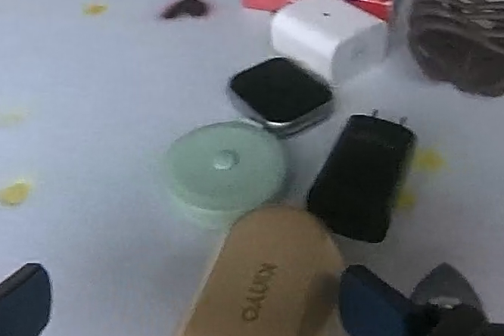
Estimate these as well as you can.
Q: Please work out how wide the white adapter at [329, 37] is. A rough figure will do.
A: About 6 cm across.
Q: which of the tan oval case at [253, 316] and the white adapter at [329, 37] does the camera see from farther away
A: The white adapter lies farther out.
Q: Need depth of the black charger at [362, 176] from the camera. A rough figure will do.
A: Estimated at 20 cm.
